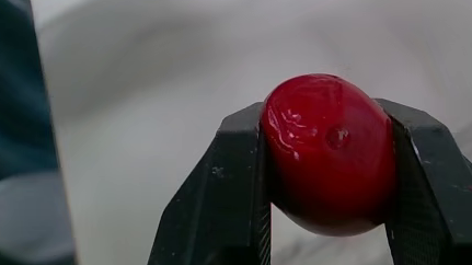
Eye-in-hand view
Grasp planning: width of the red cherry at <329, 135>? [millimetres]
21 millimetres
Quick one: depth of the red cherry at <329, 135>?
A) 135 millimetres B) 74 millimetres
B
